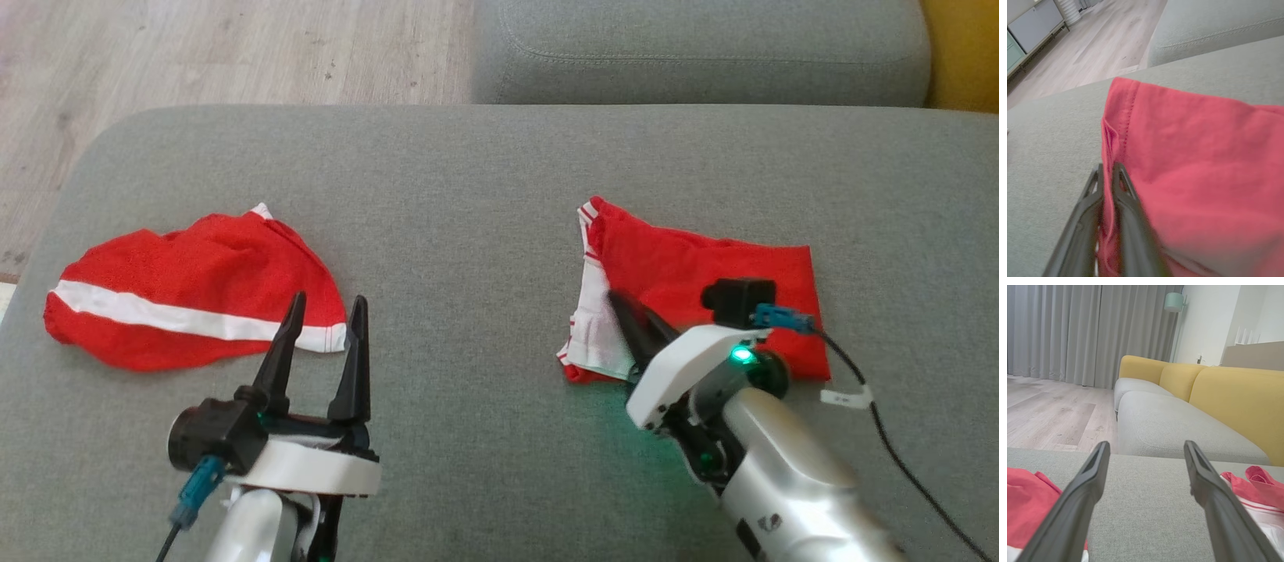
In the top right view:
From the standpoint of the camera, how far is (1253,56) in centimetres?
25.6

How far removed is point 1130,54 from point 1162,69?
113.2 cm

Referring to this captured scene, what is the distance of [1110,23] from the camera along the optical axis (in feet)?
6.708

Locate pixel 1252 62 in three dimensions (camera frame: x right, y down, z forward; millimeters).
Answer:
(118, -85, 246)

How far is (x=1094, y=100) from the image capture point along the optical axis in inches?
11.96

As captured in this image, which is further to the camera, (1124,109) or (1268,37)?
(1268,37)

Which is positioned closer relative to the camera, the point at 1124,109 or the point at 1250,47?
the point at 1124,109

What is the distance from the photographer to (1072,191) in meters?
0.183

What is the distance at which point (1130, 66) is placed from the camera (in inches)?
47.35

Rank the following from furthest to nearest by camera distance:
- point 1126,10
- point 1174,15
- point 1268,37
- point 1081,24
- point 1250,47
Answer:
point 1081,24, point 1126,10, point 1174,15, point 1268,37, point 1250,47

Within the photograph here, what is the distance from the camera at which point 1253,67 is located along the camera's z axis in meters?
0.237

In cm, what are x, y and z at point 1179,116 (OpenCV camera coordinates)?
(2.1, -1.4, 13.1)

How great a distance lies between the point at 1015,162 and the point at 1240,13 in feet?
1.601

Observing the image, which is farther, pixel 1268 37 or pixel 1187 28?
pixel 1187 28

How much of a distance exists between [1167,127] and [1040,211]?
15.8 centimetres

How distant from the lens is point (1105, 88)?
33.2cm

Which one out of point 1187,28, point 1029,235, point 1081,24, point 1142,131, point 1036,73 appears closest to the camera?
point 1142,131

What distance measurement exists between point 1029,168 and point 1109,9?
9.566 feet

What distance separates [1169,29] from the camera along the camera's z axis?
1.565ft

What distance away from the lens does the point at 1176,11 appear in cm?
51.6

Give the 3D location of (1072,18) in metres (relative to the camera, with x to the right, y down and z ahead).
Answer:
(-1.076, -1.786, 2.759)

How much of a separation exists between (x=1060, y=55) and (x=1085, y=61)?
62.1 centimetres

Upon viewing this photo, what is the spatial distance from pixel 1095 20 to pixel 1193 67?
2.647 m
